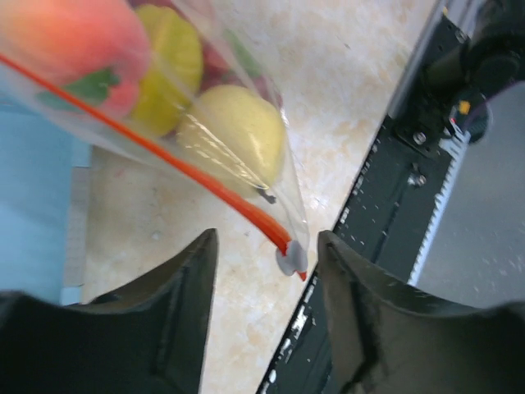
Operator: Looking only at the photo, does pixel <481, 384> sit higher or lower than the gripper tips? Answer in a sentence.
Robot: Pixel <481, 384> is lower in the photo.
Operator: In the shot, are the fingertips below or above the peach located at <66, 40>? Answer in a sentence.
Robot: In the shot, the fingertips are below the peach located at <66, 40>.
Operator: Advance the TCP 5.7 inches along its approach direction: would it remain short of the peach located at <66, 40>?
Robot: no
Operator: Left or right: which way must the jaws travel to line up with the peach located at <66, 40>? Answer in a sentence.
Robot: With the gripper as reference, the peach located at <66, 40> sits to the left.
